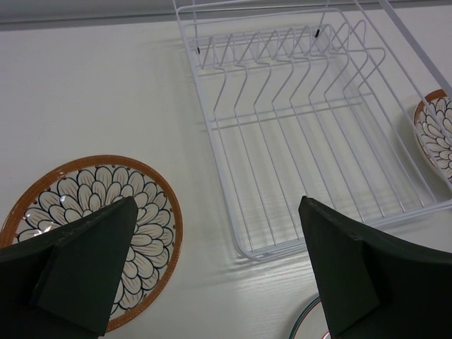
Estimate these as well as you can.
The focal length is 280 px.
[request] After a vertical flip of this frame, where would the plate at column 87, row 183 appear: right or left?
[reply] left
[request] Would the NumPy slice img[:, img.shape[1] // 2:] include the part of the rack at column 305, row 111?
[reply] yes
